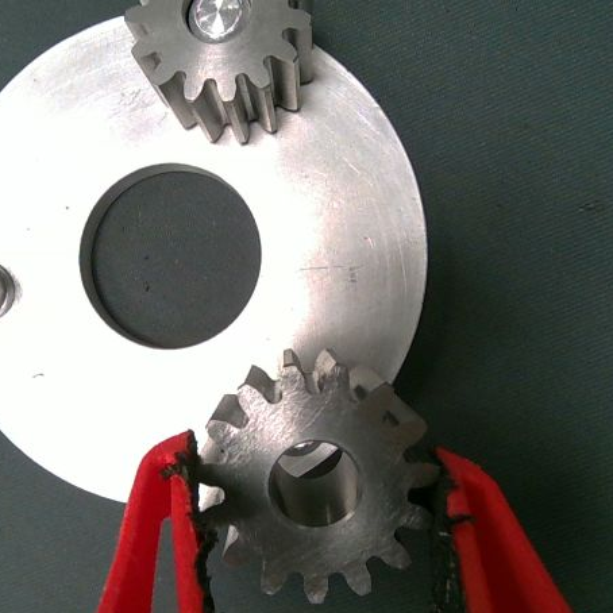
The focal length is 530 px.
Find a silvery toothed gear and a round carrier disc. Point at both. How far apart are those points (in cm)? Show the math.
Silvery toothed gear: pixel (227, 61), depth ≈ 11.2 cm
Round carrier disc: pixel (77, 128), depth ≈ 14.1 cm
Gap in the image plane ≈ 4.2 cm
Depth gap = 14.1 - 11.2 = 2.9 cm
Straight-line distance = √(gap in the image plane² + depth gap²) = √(4.2² + 2.9²) = 5.1 cm
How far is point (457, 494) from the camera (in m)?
0.077
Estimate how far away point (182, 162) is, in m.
0.139
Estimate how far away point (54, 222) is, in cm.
14.2
